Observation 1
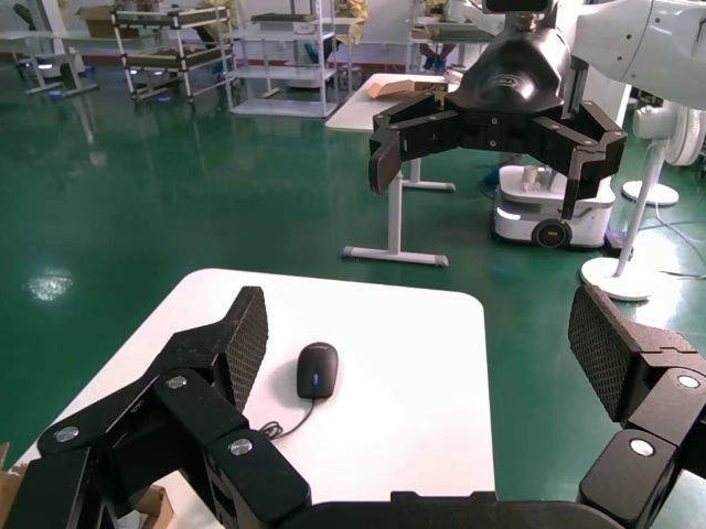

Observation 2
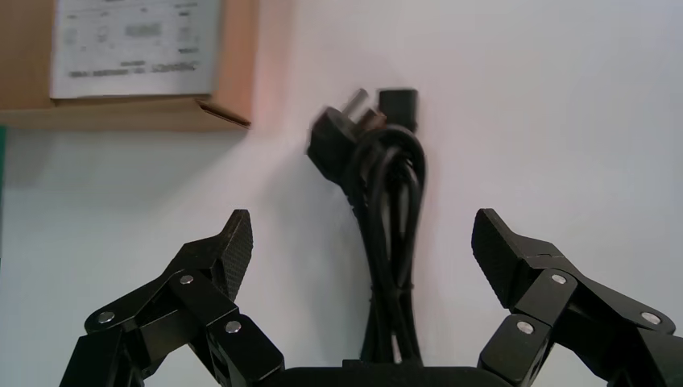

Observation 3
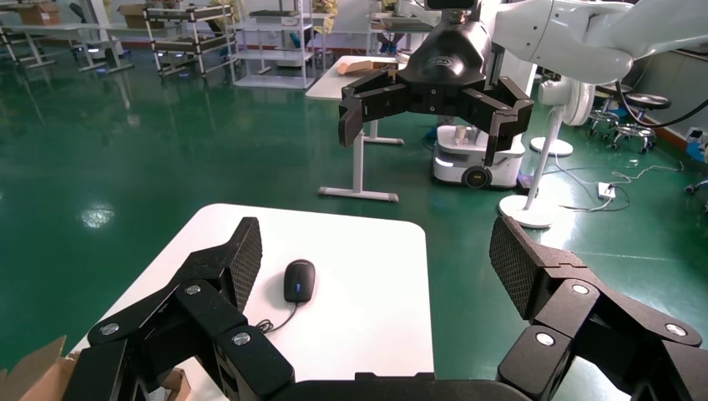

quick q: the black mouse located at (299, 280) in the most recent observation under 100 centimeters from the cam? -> Yes.
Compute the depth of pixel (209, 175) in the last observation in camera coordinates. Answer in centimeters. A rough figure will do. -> 292 centimeters.
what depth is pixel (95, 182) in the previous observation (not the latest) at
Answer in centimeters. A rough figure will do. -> 26 centimeters.
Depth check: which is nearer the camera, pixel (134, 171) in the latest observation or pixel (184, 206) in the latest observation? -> Pixel (184, 206) in the latest observation.
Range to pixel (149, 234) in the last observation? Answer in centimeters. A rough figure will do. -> 228 centimeters.
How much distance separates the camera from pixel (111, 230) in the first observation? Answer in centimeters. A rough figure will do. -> 301 centimeters.
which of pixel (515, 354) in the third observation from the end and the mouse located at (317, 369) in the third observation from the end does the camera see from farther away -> Pixel (515, 354) in the third observation from the end.
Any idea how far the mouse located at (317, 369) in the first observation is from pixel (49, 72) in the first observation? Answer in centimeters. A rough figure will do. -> 629 centimeters.
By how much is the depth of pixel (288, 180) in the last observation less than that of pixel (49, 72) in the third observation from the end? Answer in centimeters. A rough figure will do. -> 267 centimeters.
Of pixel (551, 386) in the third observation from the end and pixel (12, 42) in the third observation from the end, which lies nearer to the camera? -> Pixel (551, 386) in the third observation from the end.
